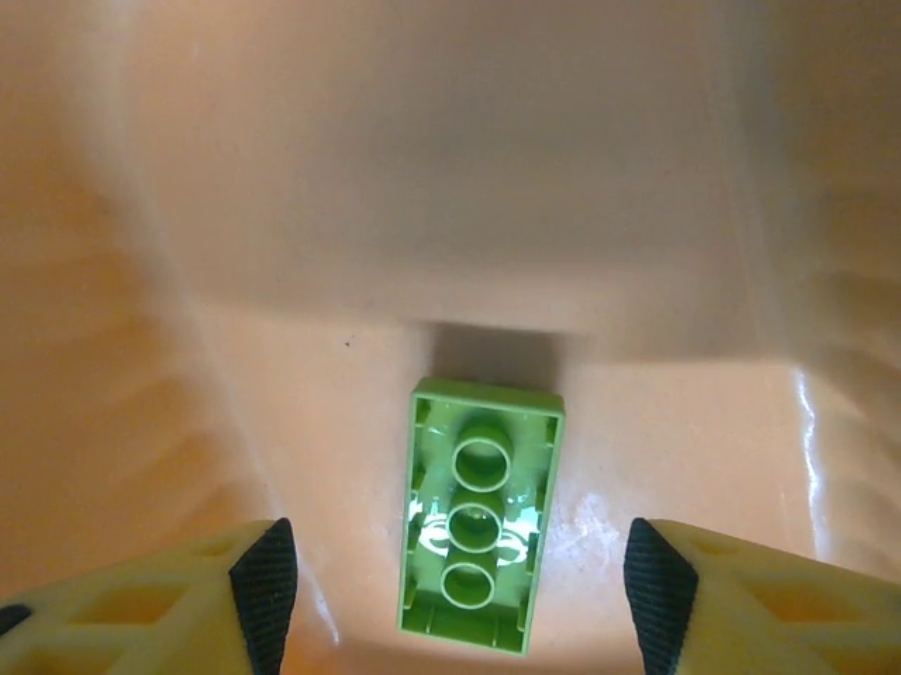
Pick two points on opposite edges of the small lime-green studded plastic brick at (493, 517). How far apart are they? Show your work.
Actual span ≈ 3.2 cm
Edge pixels: (404, 505), (547, 525)
Apparent span = √((547 − 404)² + (525 − 505)²) = 144 px
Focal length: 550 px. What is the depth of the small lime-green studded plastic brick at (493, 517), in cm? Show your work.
Depth = focal length × actual span ÷ apparent span = 550 × 3.2 ÷ 144 = 12.2 cm
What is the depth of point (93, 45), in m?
0.12
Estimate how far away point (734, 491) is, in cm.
12.6
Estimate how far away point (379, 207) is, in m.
0.12
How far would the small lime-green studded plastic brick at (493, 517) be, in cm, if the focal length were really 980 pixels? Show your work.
Depth = focal length × actual span ÷ apparent span = 980 × 3.2 ÷ 144 = 21.8 cm
